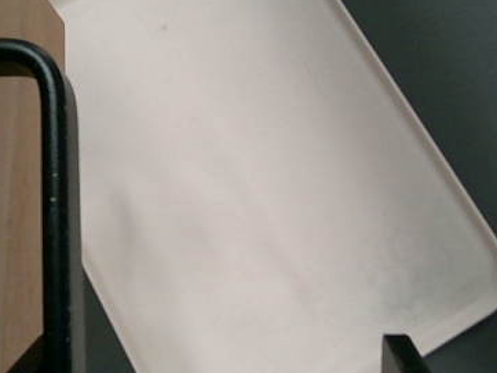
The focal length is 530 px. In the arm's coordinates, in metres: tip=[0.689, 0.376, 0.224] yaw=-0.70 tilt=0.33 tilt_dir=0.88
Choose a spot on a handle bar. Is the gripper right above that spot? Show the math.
Handle bar: at (55, 245)
Where the gripper would land: (243, 302)
Offset right in the image ≈ -0.037 m
Offset up in the image ≈ 0.027 m
Image right, in the arm's axes = (cos(yaw), sin(yaw)) = (cos(-0.70), sin(-0.70)) = (0.765, -0.644)
Image up, in the arm's axes = (-sin(yaw), cos(yaw)) = (0.644, 0.765)
Move = offset right × image right + offset up × image up = -0.037 × (0.765, -0.644) + 0.027 × (0.644, 0.765) = (-0.011, 0.044) m
Target = tip + move = (0.689, 0.376) + (-0.011, 0.044) = (0.678, 0.420) m
Distance to move = √((-0.011)² + 0.044²) = 0.045 m
Lined up (within 0.02 m)? 0.045 ≥ 0.02, so no
